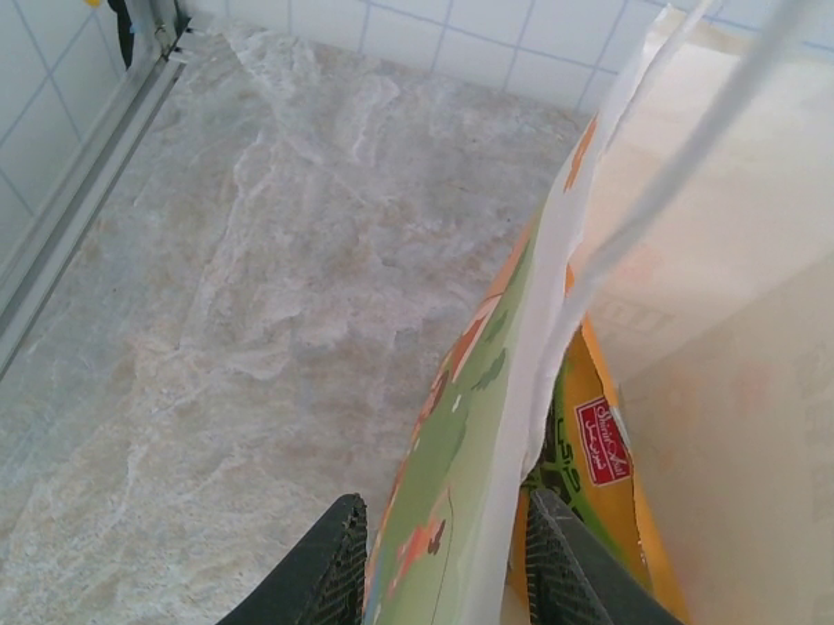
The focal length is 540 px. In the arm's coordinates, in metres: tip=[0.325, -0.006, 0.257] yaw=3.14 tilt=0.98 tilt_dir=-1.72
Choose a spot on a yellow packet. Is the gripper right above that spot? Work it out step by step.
Yellow packet: at (594, 455)
Where the gripper would land: (355, 587)
Offset right in the image: about 0.082 m
Offset up in the image: about 0.042 m
Image right, in the arm's axes = (cos(yaw), sin(yaw)) = (cos(3.14), sin(3.14)) = (-1.000, 0.002)
Image up, in the arm's axes = (-sin(yaw), cos(yaw)) = (-0.002, -1.000)
Move = offset right * image right + offset up * image up = 0.082 * (-1.000, 0.002) + 0.042 * (-0.002, -1.000) = (-0.082, -0.042) m
New position = tip + move = (0.325, -0.006) + (-0.082, -0.042) = (0.243, -0.048) m
Length of the move = sqrt((-0.082)^2 + (-0.042)^2) = 0.092 m
Lined up (within 0.02 m)? 0.092 >= 0.02, so no
